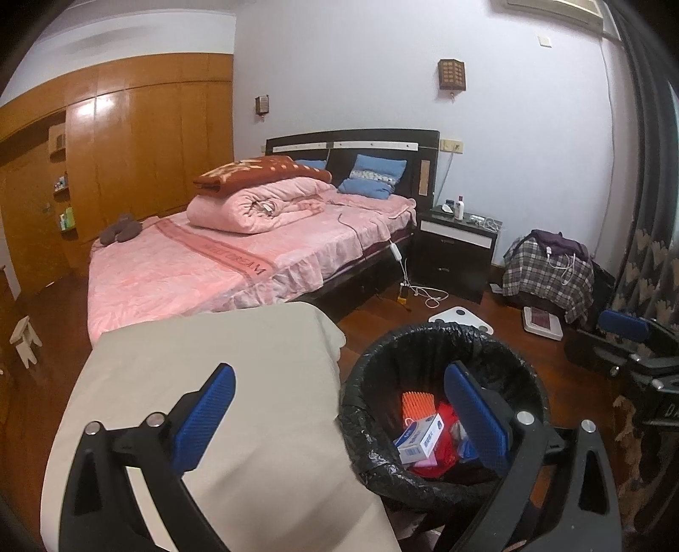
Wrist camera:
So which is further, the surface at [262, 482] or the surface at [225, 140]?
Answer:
the surface at [225, 140]
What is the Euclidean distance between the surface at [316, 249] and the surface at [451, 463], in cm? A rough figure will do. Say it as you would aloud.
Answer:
ninety-three centimetres
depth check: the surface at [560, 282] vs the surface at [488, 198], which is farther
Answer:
the surface at [488, 198]
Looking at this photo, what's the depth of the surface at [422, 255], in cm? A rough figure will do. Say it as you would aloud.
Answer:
one hundred fifty-nine centimetres
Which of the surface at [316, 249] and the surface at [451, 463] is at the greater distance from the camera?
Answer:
the surface at [316, 249]
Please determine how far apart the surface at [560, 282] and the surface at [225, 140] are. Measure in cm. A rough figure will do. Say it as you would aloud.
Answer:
three hundred eighty-nine centimetres
